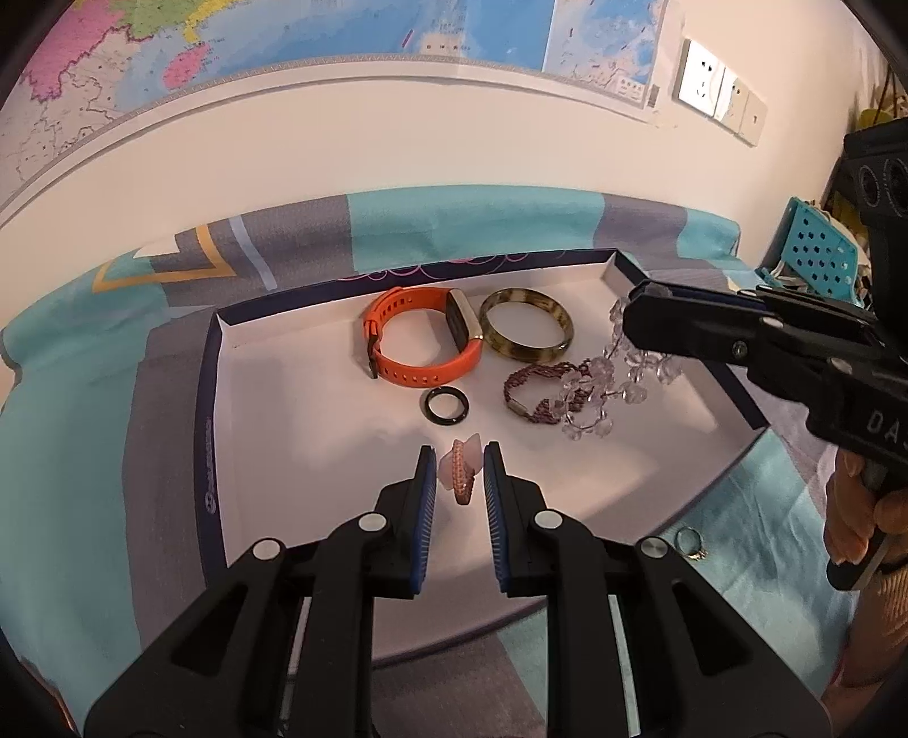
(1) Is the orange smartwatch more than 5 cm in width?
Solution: yes
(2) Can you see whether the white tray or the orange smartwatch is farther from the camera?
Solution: the orange smartwatch
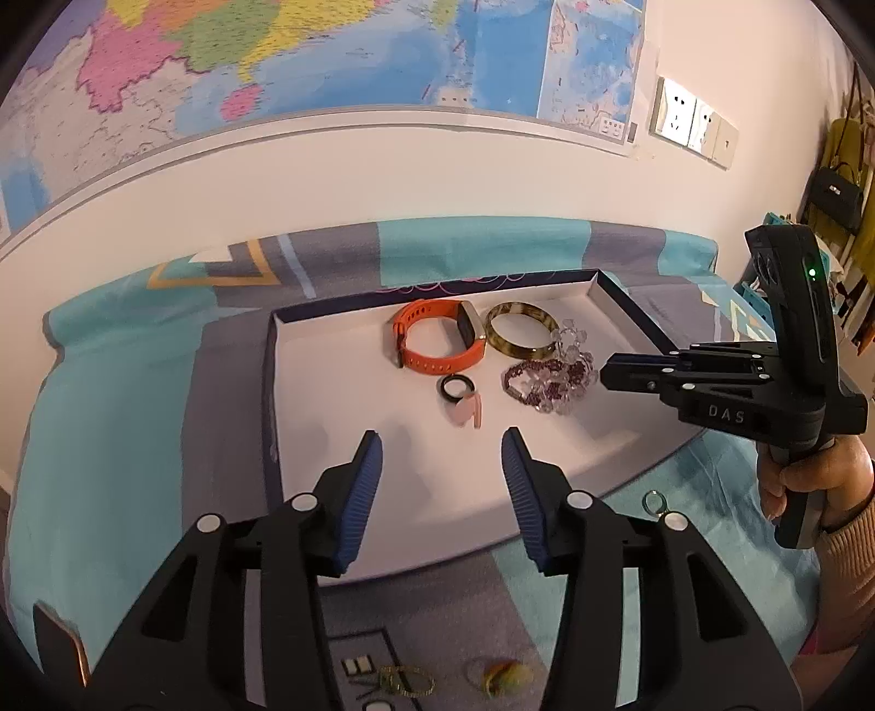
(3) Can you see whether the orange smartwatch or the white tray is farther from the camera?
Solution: the orange smartwatch
